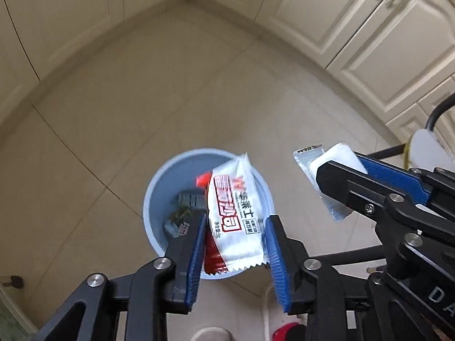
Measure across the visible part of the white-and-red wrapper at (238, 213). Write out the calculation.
Actual span: about 2.8 cm
Edges: (208, 216), (262, 211)
Span in pixels = sqrt((262 - 208)^2 + (216 - 211)^2) = 54 px
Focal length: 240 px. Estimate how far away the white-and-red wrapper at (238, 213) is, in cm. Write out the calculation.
Depth = focal length * actual span / span in pixels = 240 * 2.8 / 54 = 12.4 cm
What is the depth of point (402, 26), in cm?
65.6
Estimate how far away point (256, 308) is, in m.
0.686
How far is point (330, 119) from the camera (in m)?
1.042
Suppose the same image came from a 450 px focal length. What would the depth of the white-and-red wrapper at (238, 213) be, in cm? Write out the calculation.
Depth = focal length * actual span / span in pixels = 450 * 2.8 / 54 = 23.3 cm
